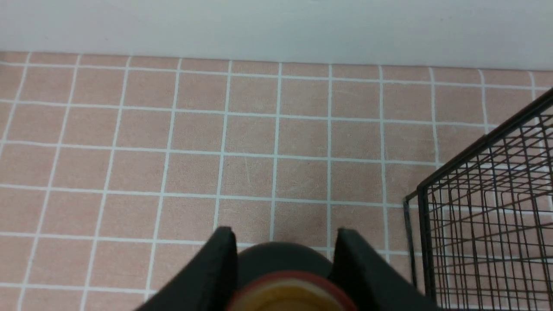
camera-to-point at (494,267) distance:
12.8 inches.
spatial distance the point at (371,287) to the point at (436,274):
10.4 inches.
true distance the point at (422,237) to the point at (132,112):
10.9 inches.
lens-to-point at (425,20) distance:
12.9 inches.
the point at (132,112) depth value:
14.4 inches.
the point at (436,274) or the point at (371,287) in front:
The point at (371,287).
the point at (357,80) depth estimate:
15.1 inches.
